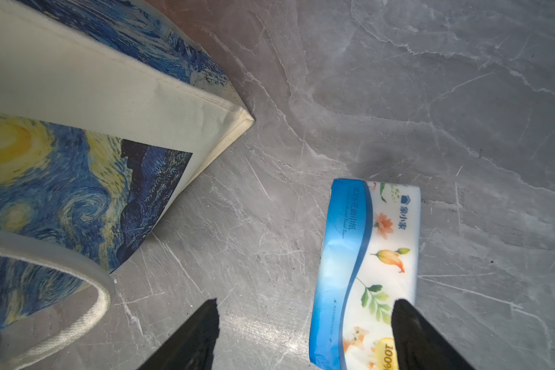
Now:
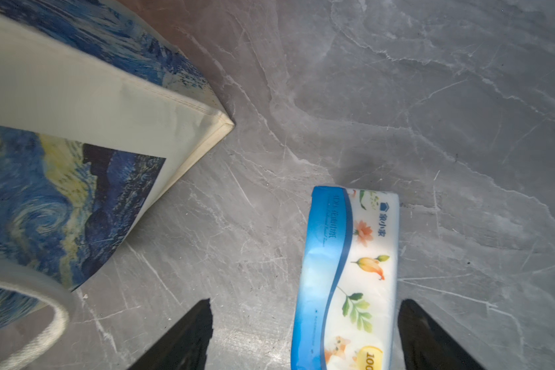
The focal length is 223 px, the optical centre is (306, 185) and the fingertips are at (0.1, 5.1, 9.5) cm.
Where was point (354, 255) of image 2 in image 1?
[373, 247]
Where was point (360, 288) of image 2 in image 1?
[379, 280]
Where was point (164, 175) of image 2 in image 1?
[190, 169]
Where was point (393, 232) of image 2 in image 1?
[414, 225]
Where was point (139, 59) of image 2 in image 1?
[169, 58]
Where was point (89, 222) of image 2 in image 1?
[124, 212]
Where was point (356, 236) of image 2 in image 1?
[376, 228]
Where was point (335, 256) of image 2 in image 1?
[354, 248]
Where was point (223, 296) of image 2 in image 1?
[242, 286]
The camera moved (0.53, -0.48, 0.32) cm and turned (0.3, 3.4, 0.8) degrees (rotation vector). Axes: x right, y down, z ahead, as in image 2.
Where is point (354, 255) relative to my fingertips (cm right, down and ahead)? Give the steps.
Match in image 1: (373, 247)
Lens distortion: small
Corrected for the turn = (373, 247) rotated by (-0.3, -3.4, -0.8) degrees = (360, 246)
Parallax in y = 246 − 255 = -9 px, too small to triangulate
Depth ≈ 16.1 cm
Right of the camera ≈ 3.5 cm
Down from the camera ≈ 4.7 cm
From the fingertips = (right, down, depth) − fingertips = (3.5, 4.7, 16.1) − (0.1, 5.1, 9.5) = (3.4, -0.4, 6.6) cm
Would the fingertips close on that exact spot? no
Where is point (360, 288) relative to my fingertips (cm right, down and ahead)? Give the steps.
Match in image 1: (379, 280)
Lens distortion: small
Corrected for the turn = (379, 280) rotated by (-0.3, -3.4, -0.8) degrees = (366, 279)
Parallax in y = 279 − 288 = -9 px, too small to triangulate
Depth ≈ 15.7 cm
Right of the camera ≈ 3.8 cm
Down from the camera ≈ 6.8 cm
From the fingertips = (right, down, depth) − fingertips = (3.8, 6.8, 15.7) − (0.1, 5.1, 9.5) = (3.7, 1.7, 6.2) cm
Would the fingertips close on that exact spot? no
